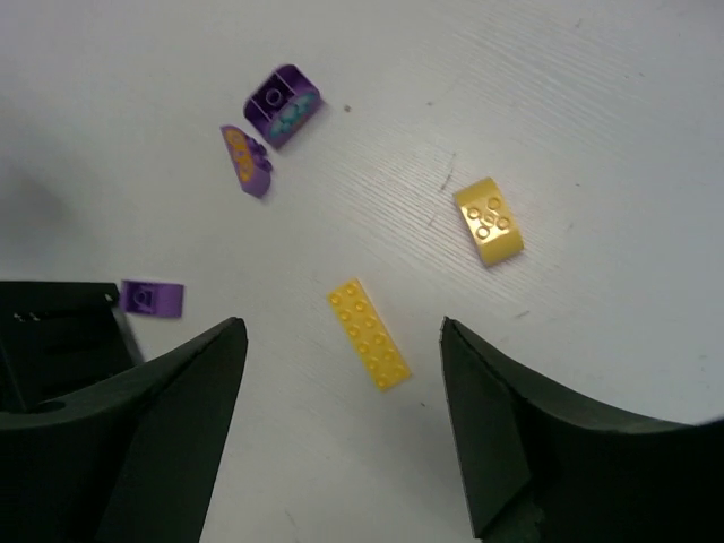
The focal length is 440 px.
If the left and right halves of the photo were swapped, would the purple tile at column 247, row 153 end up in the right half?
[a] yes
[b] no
a

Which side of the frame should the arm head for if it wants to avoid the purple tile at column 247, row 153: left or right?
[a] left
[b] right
b

